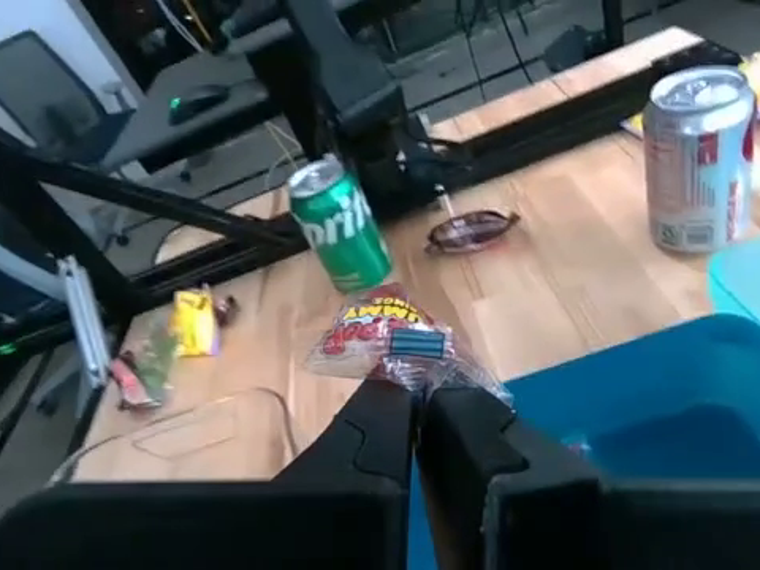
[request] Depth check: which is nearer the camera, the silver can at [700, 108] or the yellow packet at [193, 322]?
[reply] Looking at the silver can at [700, 108] and the yellow packet at [193, 322], what sits nearer the lens is the silver can.
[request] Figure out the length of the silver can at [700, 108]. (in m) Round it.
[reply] A ruler laid along the silver can at [700, 108] would read about 0.13 m.
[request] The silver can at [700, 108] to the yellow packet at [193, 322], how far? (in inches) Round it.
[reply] The estimated distance from the yellow packet at [193, 322] to the silver can at [700, 108] is 19 in.
